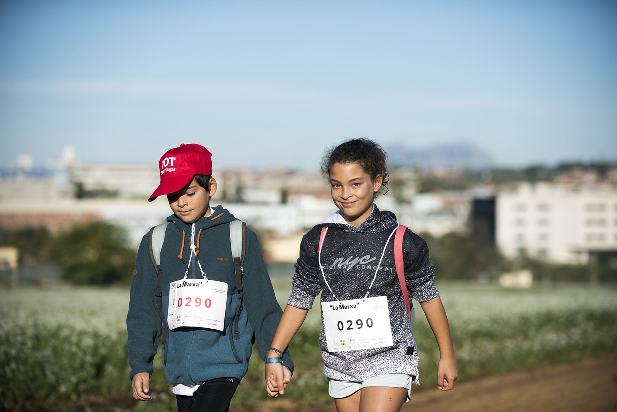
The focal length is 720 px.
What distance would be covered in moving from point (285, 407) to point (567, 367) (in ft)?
21.4

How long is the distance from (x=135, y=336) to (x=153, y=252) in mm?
461

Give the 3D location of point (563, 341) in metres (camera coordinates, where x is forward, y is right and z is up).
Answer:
(14.14, 5.00, -2.66)

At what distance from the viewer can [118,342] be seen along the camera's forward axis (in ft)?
29.3

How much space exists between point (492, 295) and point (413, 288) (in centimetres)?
2715

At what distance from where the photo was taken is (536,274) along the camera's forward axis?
7662cm

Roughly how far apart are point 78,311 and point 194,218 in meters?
12.0

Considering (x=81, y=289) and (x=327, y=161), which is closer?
(x=327, y=161)

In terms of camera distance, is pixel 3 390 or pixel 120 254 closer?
pixel 3 390

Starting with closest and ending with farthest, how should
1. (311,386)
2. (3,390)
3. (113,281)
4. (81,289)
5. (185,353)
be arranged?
1. (185,353)
2. (3,390)
3. (311,386)
4. (81,289)
5. (113,281)

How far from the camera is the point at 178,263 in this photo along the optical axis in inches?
153

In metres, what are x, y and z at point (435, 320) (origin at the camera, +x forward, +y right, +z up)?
(3.82, 0.67, -0.61)

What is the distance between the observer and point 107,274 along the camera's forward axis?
62469 millimetres

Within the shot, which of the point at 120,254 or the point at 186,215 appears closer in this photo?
the point at 186,215

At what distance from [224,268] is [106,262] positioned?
62.0 metres

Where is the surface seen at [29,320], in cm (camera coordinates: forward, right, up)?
(1115, -430, -176)

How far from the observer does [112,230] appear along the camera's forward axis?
75.6m

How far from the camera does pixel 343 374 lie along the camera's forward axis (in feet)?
12.5

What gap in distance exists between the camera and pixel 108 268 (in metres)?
62.5

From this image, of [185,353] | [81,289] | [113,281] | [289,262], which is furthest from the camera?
[289,262]

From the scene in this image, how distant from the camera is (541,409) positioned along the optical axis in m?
8.97

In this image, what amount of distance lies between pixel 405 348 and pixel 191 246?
125cm

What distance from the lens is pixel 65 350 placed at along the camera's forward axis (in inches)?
320
